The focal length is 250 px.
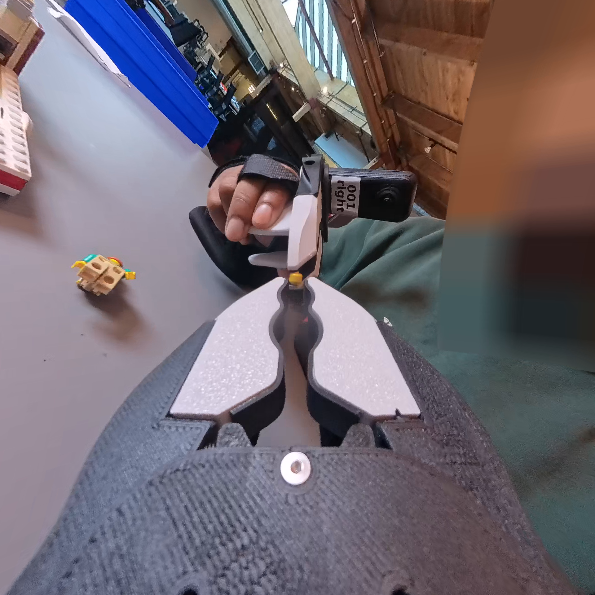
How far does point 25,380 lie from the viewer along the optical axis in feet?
0.325

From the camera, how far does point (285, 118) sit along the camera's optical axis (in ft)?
3.309

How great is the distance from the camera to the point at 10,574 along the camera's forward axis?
2.81 inches

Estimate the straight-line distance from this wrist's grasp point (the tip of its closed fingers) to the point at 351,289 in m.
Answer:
0.210

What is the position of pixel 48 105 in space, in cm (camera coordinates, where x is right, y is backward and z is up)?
(-21.7, -21.7, 16.7)

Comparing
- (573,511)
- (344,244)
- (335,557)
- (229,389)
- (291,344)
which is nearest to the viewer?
(335,557)

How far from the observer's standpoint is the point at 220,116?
422.6 centimetres

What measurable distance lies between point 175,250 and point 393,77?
6.350 m

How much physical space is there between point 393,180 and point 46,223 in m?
0.256

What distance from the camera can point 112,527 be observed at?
1.65 inches

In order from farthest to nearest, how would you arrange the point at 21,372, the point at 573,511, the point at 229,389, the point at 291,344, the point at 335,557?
the point at 291,344, the point at 573,511, the point at 21,372, the point at 229,389, the point at 335,557

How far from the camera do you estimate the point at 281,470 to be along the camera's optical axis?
5.0cm

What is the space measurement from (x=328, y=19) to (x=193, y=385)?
723.8 centimetres

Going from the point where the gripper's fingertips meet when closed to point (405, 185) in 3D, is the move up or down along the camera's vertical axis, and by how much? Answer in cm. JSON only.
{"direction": "up", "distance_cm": 9.2}

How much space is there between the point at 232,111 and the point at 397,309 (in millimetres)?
5056

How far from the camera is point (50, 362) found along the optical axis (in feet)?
0.357

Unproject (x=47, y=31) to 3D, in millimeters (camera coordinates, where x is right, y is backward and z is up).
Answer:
(-302, -301, 322)

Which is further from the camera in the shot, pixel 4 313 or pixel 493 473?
pixel 4 313

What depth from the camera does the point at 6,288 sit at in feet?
0.367

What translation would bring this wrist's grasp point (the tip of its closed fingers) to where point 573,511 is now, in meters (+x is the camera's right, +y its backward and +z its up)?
(0.183, -0.021, -0.151)

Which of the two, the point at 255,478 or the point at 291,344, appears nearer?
the point at 255,478

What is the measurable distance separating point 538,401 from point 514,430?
1.18 inches

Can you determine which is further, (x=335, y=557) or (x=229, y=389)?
(x=229, y=389)

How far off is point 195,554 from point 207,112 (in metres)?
0.742

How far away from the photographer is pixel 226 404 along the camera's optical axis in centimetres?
6.5

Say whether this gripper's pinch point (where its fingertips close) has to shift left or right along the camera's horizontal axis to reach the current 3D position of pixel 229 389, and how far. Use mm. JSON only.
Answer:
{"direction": "left", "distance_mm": 18}

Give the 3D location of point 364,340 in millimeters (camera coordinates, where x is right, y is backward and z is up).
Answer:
(23, -87, -15)
